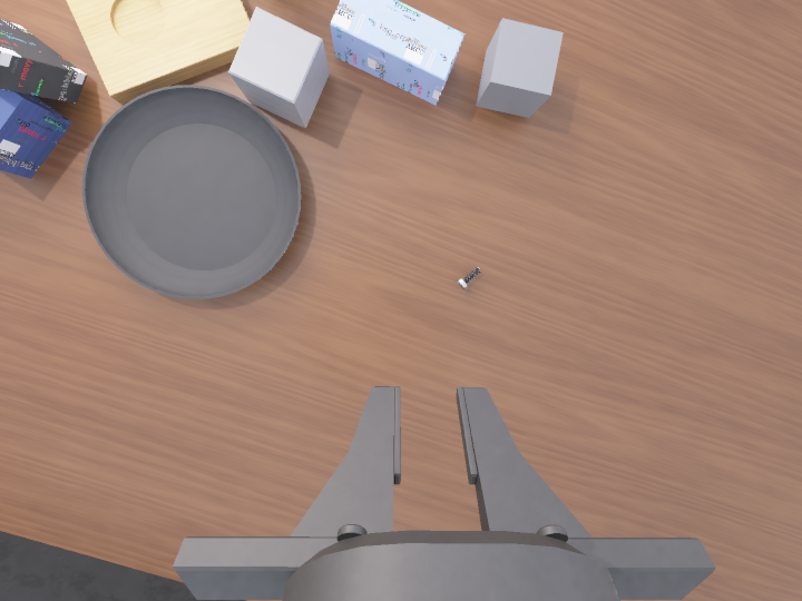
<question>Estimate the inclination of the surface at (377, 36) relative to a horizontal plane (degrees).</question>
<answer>0</answer>
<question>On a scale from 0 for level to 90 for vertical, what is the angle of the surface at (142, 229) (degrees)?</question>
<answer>2</answer>
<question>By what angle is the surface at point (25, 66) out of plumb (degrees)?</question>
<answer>0</answer>
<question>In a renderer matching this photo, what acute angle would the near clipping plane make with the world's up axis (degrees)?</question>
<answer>85</answer>
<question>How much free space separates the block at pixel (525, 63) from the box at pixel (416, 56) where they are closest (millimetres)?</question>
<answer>27</answer>
